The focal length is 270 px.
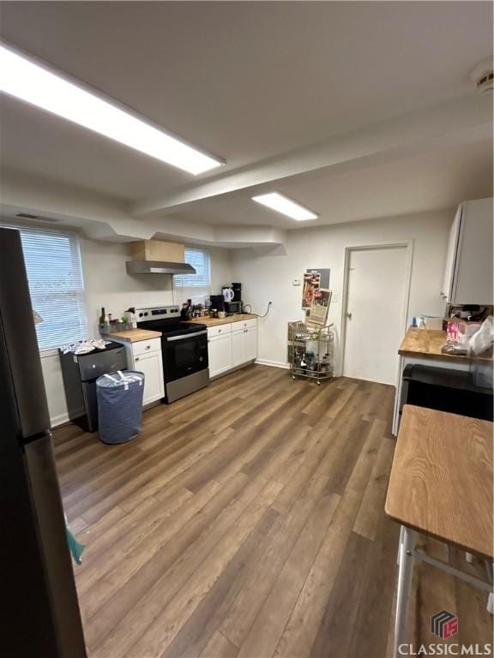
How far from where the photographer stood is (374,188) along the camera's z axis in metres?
2.46

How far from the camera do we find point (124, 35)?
3.13 ft

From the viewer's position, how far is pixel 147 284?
371 centimetres

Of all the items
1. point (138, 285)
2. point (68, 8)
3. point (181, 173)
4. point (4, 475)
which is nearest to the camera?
point (4, 475)

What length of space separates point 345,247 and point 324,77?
9.82 feet

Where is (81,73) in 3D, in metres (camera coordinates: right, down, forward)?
(-0.70, -1.08, 1.12)

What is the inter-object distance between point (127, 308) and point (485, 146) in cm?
370

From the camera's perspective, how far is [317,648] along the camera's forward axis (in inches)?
44.1

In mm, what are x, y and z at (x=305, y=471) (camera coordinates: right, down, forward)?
(478, 1162, 2164)

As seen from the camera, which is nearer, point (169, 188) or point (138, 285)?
point (169, 188)

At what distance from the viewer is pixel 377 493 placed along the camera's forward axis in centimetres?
193

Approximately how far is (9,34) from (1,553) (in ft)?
5.42

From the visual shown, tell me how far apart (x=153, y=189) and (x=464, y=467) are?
287 centimetres

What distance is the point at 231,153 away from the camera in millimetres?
1796

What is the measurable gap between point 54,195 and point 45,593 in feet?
8.76

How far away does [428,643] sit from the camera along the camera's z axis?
1.13m

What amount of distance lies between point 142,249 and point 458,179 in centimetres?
328

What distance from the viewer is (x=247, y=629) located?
118cm

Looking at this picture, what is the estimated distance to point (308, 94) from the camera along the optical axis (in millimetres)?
1263

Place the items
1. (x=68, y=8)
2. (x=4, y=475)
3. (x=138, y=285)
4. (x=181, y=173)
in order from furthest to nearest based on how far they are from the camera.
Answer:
(x=138, y=285)
(x=181, y=173)
(x=68, y=8)
(x=4, y=475)

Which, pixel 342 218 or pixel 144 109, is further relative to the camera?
pixel 342 218

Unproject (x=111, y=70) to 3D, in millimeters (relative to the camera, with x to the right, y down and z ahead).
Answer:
(-563, -1078, 1108)

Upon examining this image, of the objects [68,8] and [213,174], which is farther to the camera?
[213,174]
